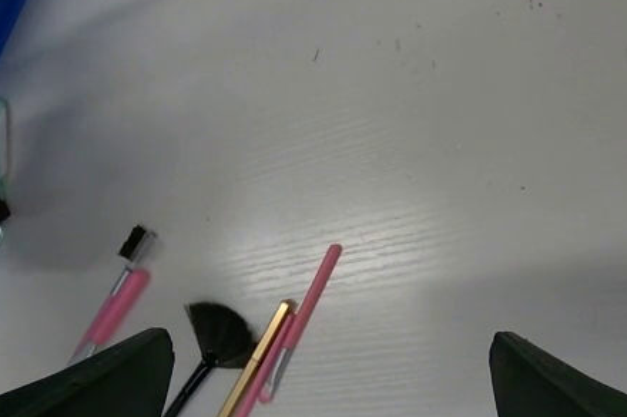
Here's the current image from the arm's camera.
The range from the camera to the gold pencil located at (225,414) is 13.3 inches.
Relative to the jaws, the side-to-side position of the thin black fan brush located at (225,336) is 2.7 inches to the left.
Only counting the approach direction, the pink pencil located at (270,360) is forward of the fingertip plane by 3.6 inches.
